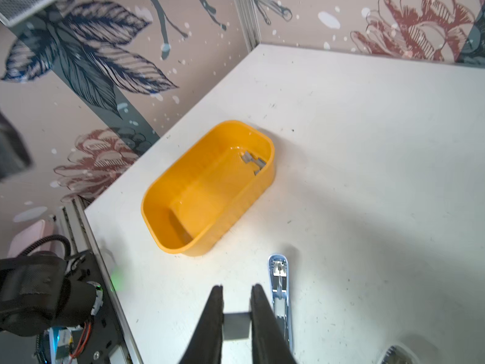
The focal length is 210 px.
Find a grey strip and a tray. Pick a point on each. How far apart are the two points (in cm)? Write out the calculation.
Grey strip: pixel (237, 326), depth ≈ 7.9 cm
Tray: pixel (240, 212), depth ≈ 35.2 cm
Offset in the image plane ≈ 0.6 cm
Depth offset = 35.2 − 7.9 = 27.3 cm
Distance = √(offset in the image plane² + depth offset²) = √(0.6² + 27.3²) = 27.3 cm
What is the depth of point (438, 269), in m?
0.24
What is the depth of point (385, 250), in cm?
27.2
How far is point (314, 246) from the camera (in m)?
0.30
